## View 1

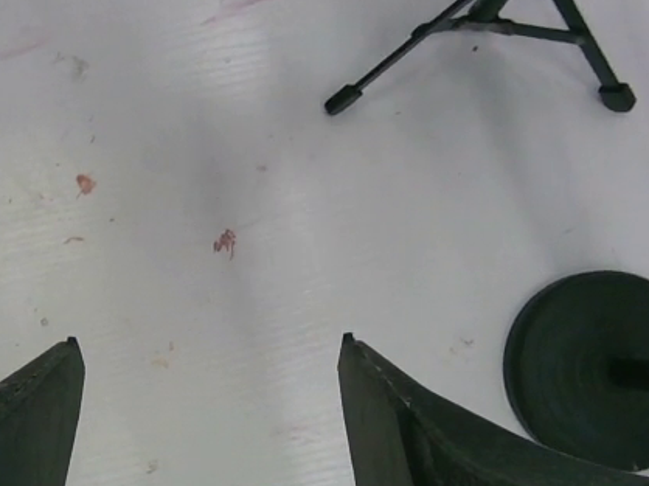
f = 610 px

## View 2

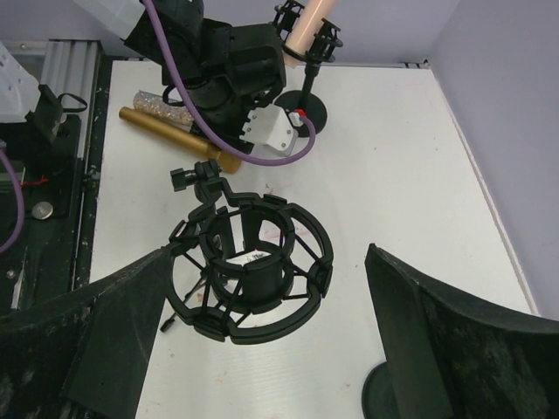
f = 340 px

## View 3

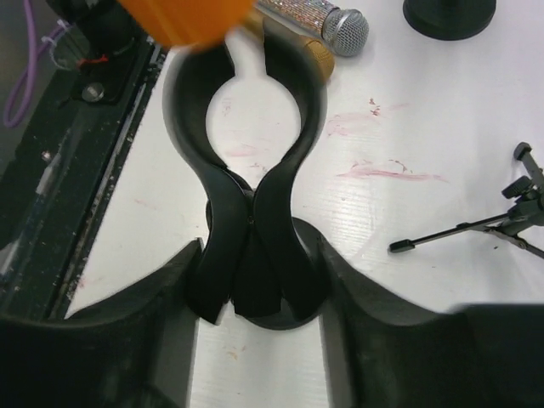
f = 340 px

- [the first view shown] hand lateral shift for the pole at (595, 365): right by 8.2 in
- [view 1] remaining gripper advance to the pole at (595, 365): 3.8 in
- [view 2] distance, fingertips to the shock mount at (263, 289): 1.8 in
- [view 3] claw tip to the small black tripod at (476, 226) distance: 8.7 in
